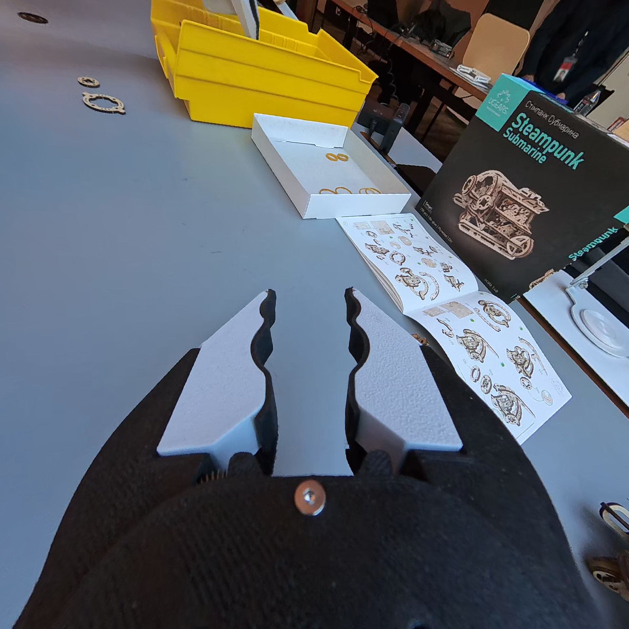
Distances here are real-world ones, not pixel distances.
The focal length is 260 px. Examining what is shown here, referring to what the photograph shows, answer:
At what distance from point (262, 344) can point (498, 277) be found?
35.5 centimetres

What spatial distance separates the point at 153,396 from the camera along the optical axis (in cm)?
7.5

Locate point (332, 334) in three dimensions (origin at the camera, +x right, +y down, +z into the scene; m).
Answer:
(0.016, 0.018, 0.237)

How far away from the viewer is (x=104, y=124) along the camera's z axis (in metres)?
0.310

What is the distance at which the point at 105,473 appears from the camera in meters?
0.058

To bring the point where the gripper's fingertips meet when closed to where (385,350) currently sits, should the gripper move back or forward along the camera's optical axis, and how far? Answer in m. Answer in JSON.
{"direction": "back", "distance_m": 0.061}

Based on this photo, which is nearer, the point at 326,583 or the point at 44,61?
the point at 326,583

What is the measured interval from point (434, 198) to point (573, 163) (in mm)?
155

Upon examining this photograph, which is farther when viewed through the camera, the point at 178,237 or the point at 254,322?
the point at 178,237

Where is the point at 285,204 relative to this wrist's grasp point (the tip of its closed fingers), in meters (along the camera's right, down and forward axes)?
(-0.034, -0.123, 0.173)

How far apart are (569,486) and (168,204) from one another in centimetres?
44.5

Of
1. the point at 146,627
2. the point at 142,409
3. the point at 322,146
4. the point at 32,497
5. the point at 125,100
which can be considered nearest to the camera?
the point at 146,627

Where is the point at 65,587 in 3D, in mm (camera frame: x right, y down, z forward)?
(-40, 44, 43)

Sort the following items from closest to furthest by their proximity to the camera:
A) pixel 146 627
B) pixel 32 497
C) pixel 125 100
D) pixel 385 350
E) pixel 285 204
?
pixel 146 627 → pixel 385 350 → pixel 32 497 → pixel 285 204 → pixel 125 100

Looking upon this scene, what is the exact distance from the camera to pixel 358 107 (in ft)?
1.447

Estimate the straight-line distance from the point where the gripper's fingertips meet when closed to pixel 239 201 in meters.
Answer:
0.208

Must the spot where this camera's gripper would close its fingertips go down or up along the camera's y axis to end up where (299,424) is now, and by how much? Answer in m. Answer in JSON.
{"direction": "down", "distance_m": 0.090}

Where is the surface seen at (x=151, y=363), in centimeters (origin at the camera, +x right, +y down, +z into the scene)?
(-11.0, 3.3, 17.9)

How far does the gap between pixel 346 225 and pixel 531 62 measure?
2.109 meters

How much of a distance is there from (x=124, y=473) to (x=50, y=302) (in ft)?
0.628

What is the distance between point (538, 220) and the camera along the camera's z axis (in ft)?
0.949

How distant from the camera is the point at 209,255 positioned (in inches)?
9.68

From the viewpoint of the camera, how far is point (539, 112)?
26.9 centimetres

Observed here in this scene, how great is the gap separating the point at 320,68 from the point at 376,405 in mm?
478

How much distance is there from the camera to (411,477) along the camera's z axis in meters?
0.063

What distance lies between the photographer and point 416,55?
5.308 feet

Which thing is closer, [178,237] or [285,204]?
[178,237]
